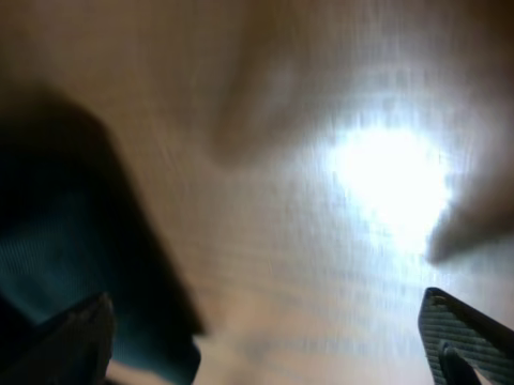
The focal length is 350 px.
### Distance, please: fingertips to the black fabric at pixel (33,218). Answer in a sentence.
The gap is 0.115m.

